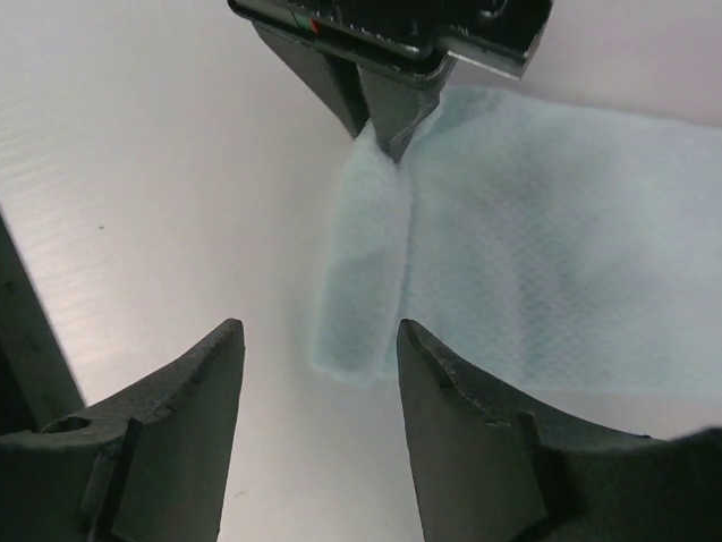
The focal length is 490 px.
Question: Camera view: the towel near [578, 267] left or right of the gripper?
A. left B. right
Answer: B. right

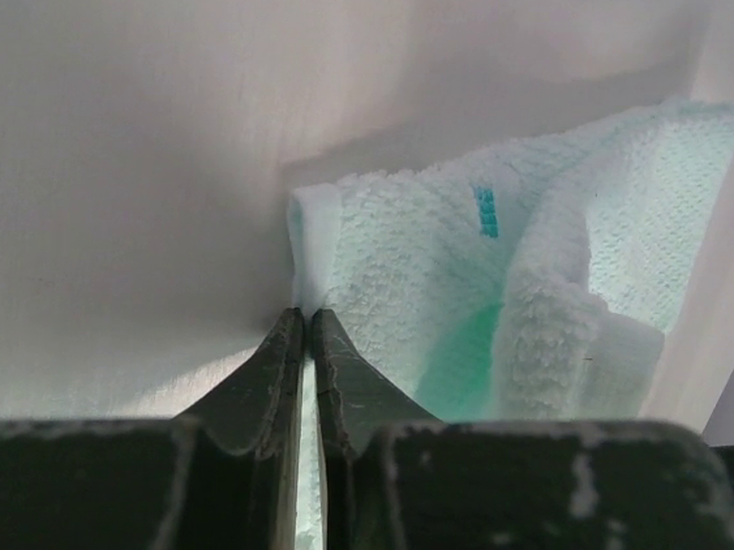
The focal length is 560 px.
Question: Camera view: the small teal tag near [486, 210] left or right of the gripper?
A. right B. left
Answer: A. right

